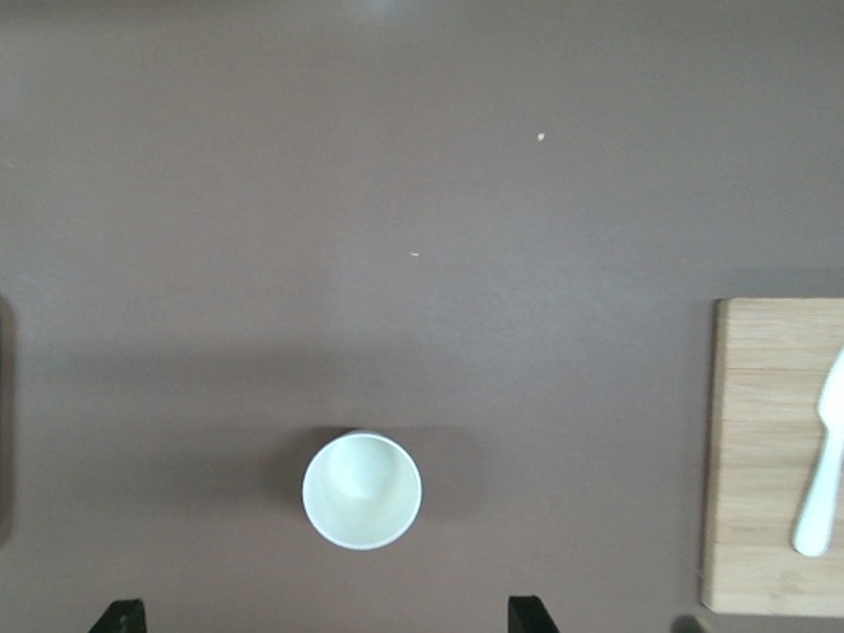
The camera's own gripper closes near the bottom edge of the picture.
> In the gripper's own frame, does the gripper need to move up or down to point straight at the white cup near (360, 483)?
Down.
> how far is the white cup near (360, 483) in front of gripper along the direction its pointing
Approx. 309 mm.
